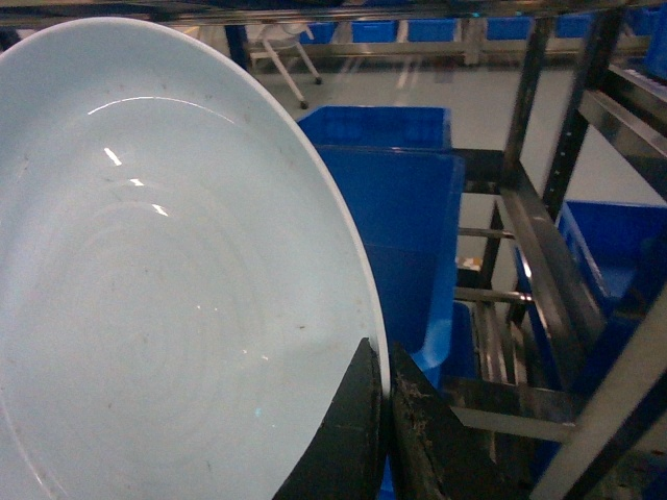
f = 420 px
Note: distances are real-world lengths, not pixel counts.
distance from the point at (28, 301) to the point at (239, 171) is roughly 92 millimeters
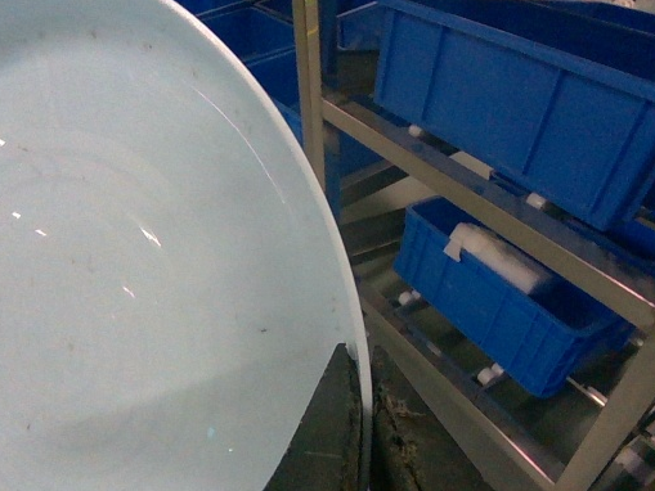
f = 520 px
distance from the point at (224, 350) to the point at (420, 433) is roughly 56 millimeters
